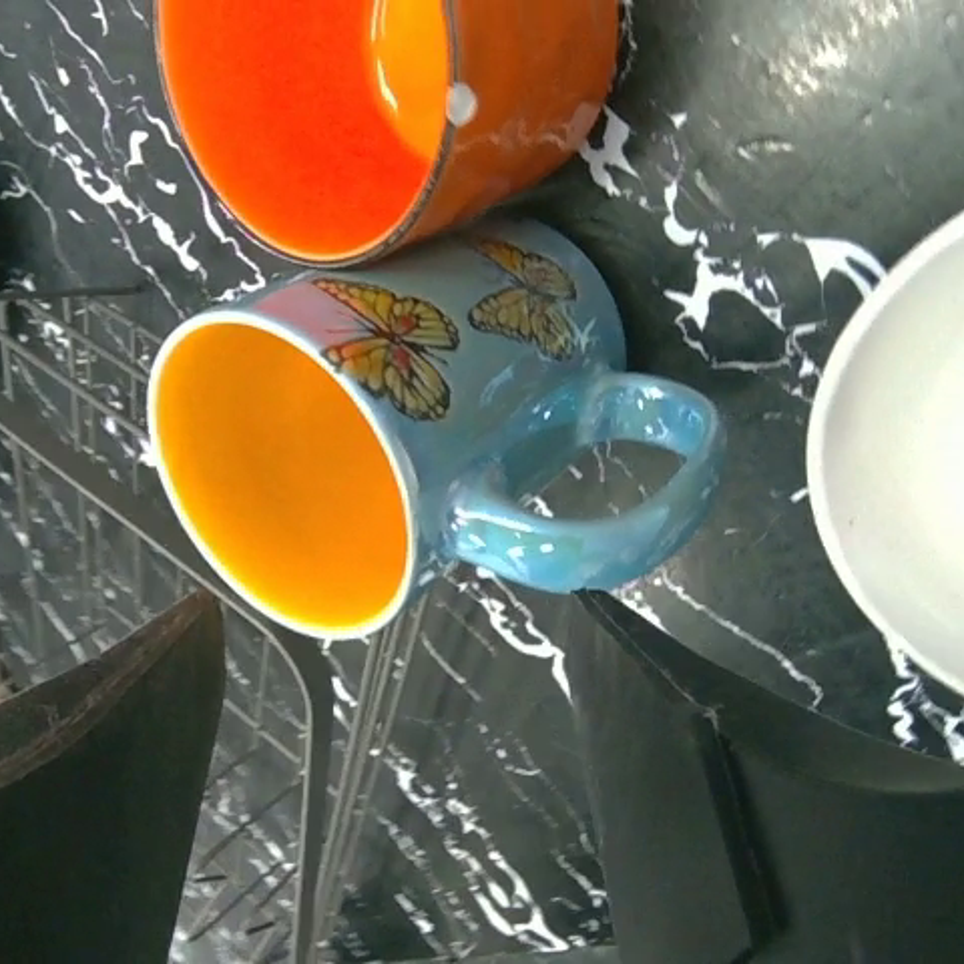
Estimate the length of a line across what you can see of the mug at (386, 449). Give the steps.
Real span ~ 13.3 cm
Opposite edges: (172, 508), (651, 377)
Span in pixels = sqrt((651 - 172)**2 + (508 - 377)**2) = 497 px
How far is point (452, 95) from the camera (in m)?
0.168
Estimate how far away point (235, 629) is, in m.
0.467
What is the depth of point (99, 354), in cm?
43.2
